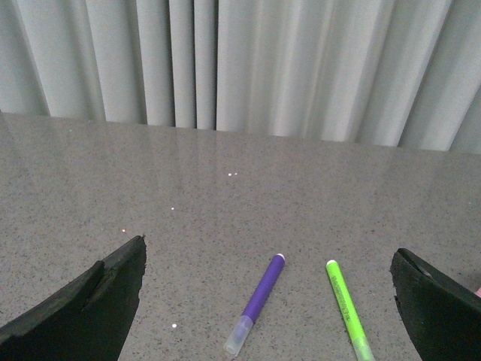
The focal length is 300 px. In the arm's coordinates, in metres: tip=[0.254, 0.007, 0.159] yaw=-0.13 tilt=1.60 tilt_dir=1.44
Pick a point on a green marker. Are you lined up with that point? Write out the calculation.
Green marker: at (349, 315)
Going straight down, the gripper lands: below the picture
Error right in the picture ≈ 0.114 m
Error up in the picture ≈ 0.131 m
Picture right, in the arm's axes = (cos(yaw), sin(yaw)) = (cos(-0.13), sin(-0.13)) = (0.992, -0.130)
Picture up, in the arm's axes = (-sin(yaw), cos(yaw)) = (0.130, 0.992)
Move = error right × picture right + error up × picture up = 0.114 × (0.992, -0.130) + 0.131 × (0.130, 0.992) = (0.130, 0.115) m
New position = tip + move = (0.254, 0.007) + (0.130, 0.115) = (0.384, 0.122) m
Distance to move = √(0.130² + 0.115²) = 0.174 m
Lined up (within 0.02 m)? 0.174 ≥ 0.02, so no
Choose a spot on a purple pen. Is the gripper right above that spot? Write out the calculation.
Purple pen: at (234, 342)
Going straight down, the gripper lands: below the picture
Error right in the picture ≈ -0.007 m
Error up in the picture ≈ 0.104 m
Picture right, in the arm's axes = (cos(yaw), sin(yaw)) = (cos(-0.13), sin(-0.13)) = (0.992, -0.130)
Picture up, in the arm's axes = (-sin(yaw), cos(yaw)) = (0.130, 0.992)
Move = error right × picture right + error up × picture up = -0.007 × (0.992, -0.130) + 0.104 × (0.130, 0.992) = (0.007, 0.104) m
New position = tip + move = (0.254, 0.007) + (0.007, 0.104) = (0.261, 0.111) m
Distance to move = √(0.007² + 0.104²) = 0.104 m
Lined up (within 0.02 m)? 0.104 ≥ 0.02, so no
